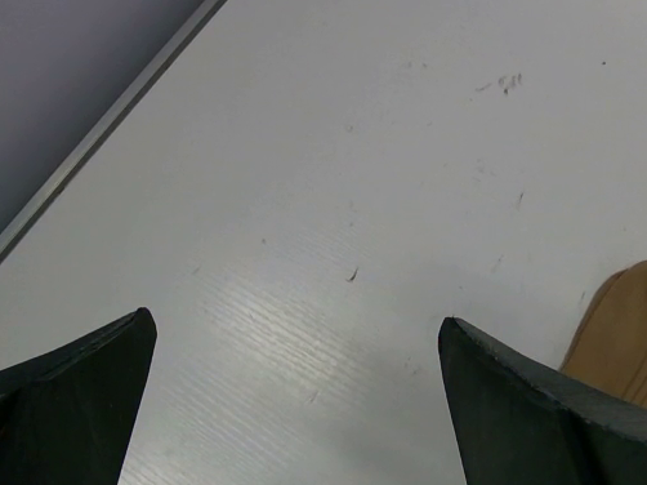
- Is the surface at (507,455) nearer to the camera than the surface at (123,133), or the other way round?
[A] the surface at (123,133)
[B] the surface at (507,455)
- B
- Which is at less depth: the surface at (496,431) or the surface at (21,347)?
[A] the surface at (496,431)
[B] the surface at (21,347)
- A
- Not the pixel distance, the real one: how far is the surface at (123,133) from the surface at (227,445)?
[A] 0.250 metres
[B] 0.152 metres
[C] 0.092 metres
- A
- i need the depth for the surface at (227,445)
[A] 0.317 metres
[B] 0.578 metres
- A
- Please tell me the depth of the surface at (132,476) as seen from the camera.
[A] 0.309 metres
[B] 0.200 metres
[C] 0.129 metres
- A
